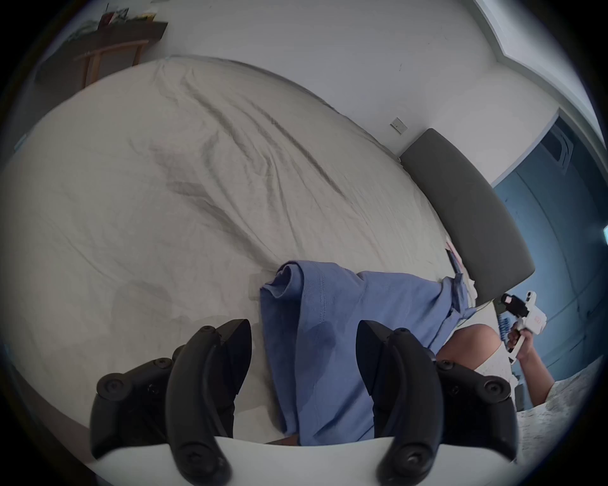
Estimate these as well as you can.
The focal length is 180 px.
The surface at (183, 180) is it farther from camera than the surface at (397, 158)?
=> No.
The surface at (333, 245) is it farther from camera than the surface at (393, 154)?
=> No.
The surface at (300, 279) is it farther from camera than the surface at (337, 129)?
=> No.
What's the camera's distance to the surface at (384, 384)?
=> The image puts the surface at (384, 384) at a depth of 6.1 centimetres.
